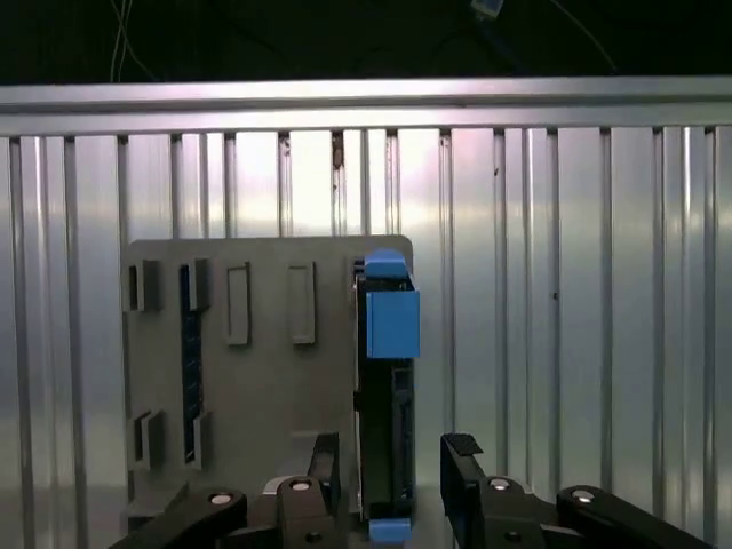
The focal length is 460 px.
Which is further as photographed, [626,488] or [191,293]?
[626,488]

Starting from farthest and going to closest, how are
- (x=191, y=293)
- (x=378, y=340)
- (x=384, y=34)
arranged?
(x=384, y=34) > (x=191, y=293) > (x=378, y=340)

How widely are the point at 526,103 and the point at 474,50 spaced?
956 mm

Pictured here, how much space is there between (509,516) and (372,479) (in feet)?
0.312

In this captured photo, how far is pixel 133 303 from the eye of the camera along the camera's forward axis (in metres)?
0.311

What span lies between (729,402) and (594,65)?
110.0 cm

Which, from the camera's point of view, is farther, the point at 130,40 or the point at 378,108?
the point at 130,40

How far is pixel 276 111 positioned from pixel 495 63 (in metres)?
1.019

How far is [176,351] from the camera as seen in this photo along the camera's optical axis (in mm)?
332

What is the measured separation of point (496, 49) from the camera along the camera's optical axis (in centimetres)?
116.3

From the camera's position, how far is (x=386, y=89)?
33.6 centimetres

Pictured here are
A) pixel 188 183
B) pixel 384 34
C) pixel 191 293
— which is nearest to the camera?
pixel 191 293

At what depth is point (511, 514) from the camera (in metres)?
0.098

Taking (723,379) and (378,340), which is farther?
(723,379)

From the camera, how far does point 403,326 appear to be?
0.585ft

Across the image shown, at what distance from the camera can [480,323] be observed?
1.121ft

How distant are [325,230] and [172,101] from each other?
149mm

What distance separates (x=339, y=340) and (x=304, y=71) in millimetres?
1033

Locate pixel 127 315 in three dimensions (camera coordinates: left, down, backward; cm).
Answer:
(17.7, 2.7, -33.8)

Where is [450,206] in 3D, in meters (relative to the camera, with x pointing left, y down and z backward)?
(-0.065, -0.055, -0.342)

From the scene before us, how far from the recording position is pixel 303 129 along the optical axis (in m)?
0.340

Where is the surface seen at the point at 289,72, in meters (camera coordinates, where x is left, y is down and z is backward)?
(0.190, -0.538, -1.174)

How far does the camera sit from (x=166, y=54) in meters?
1.177
